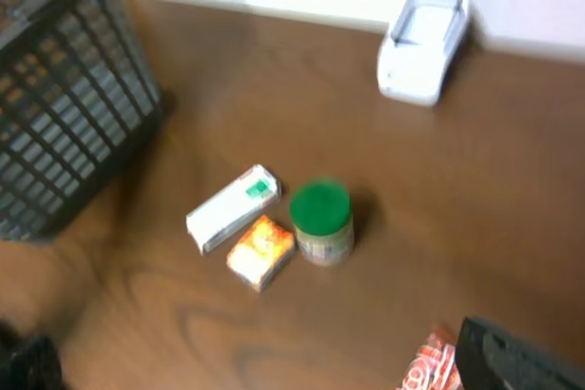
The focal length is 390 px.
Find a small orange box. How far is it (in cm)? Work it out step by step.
Location: (265, 248)
Edge pixels: (241, 276), (282, 228)
Size in the image = √((282 - 241)² + (276 - 228)²) = 63 px
Physical size ≈ 7.6 cm
Depth = focal length × physical size / size in the image = 390 × 7.6 / 63 = 47.0 cm
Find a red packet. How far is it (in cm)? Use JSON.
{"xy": [428, 386], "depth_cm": 35.2}
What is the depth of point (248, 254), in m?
0.477
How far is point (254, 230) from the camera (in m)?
0.493
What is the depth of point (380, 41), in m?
0.643
